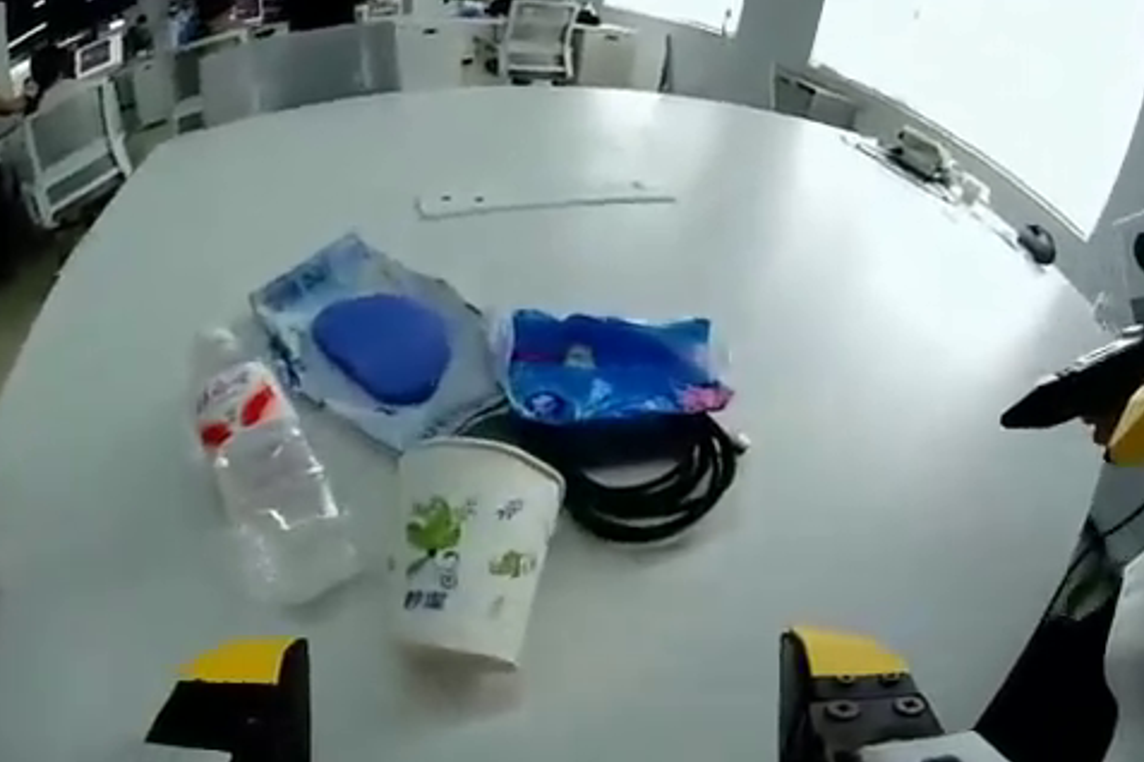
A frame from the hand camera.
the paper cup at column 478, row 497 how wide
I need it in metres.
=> 0.056 metres, roughly.
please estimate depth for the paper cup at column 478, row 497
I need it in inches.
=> The depth is 7.3 inches.
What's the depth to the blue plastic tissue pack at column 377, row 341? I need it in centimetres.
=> Estimated at 31.1 centimetres.
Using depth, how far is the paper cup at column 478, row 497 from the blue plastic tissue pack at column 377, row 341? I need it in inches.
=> Approximately 6.7 inches.
